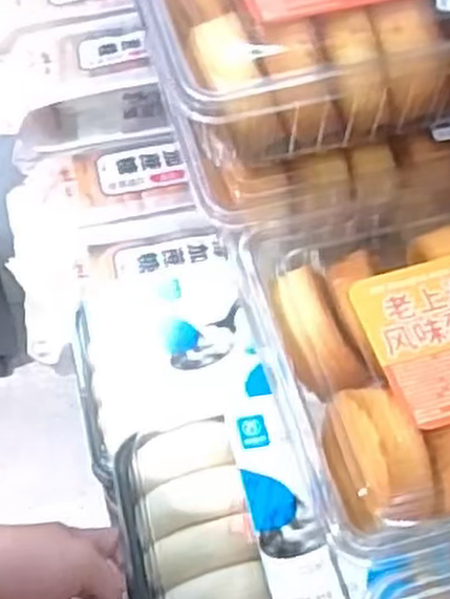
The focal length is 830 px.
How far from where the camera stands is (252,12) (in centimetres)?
35.7

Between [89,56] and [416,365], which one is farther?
[89,56]

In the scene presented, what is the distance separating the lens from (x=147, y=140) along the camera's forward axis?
0.881 meters

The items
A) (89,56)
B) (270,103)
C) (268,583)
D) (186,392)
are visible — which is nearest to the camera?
(270,103)

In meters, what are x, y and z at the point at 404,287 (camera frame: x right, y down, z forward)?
(0.076, -0.005, 0.356)

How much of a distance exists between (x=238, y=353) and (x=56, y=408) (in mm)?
888

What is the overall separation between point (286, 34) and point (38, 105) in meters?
0.521

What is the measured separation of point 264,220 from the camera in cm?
37.3

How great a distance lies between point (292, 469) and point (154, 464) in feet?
0.260

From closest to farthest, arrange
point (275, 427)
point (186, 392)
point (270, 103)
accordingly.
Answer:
point (270, 103) → point (275, 427) → point (186, 392)

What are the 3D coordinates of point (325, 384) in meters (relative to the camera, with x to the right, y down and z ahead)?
(0.042, 0.035, 0.352)

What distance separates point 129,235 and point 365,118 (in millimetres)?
450

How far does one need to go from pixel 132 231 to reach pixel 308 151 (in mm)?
434

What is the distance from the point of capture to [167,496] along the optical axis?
0.470 meters

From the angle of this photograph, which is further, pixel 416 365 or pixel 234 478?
pixel 234 478

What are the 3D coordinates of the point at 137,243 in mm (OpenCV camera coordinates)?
(-85, -54, 798)

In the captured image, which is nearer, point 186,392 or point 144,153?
point 186,392

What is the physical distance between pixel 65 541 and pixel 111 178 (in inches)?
19.04

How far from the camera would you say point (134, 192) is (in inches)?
32.89

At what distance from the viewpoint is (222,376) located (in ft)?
1.969

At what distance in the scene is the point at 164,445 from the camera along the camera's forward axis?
491 mm

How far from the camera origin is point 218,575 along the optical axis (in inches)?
17.70

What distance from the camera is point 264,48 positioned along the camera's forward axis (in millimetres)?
345
